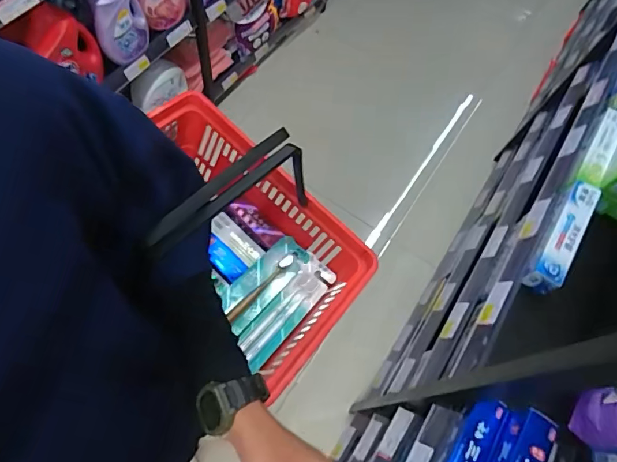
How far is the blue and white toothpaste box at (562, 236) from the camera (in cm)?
78.8
